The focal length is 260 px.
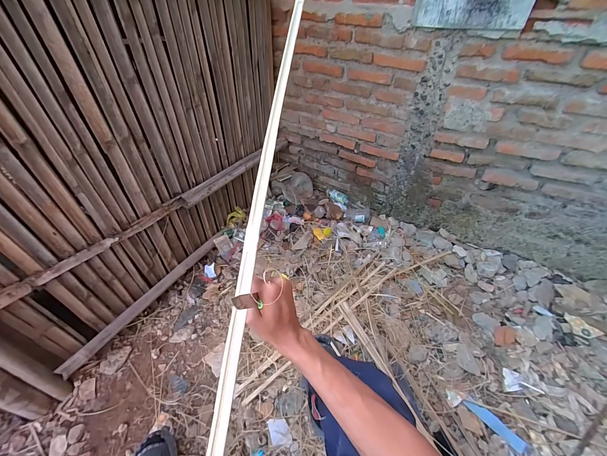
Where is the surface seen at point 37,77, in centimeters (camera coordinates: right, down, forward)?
(-65.7, -37.1, 65.0)

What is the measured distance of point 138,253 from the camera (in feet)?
3.39

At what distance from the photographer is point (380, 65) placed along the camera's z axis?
1.19 metres

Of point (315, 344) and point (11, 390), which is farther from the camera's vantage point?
point (11, 390)

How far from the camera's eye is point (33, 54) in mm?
633

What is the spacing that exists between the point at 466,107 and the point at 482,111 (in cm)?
6.8

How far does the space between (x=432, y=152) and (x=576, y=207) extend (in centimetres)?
69.9

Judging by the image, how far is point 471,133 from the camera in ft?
3.84

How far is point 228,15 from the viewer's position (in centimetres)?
104.3

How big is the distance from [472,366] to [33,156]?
1557mm

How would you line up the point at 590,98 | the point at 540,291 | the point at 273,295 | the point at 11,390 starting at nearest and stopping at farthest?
the point at 273,295, the point at 11,390, the point at 590,98, the point at 540,291

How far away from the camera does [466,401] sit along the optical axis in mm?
929

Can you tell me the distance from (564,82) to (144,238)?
170.0cm

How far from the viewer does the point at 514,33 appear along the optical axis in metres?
0.94

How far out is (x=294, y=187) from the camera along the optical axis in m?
1.62

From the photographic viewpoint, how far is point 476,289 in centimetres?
129.9

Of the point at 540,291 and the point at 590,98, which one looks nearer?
the point at 590,98

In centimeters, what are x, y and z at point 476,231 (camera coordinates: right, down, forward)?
(93.6, 2.1, 142.0)

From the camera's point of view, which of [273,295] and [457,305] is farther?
[457,305]

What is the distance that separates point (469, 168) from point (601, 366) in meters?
0.95

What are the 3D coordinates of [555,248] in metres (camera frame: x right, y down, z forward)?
(1.268, 0.102, 1.323)

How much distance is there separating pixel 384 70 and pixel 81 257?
1.39 m

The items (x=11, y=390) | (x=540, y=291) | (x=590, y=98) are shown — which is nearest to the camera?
(x=11, y=390)
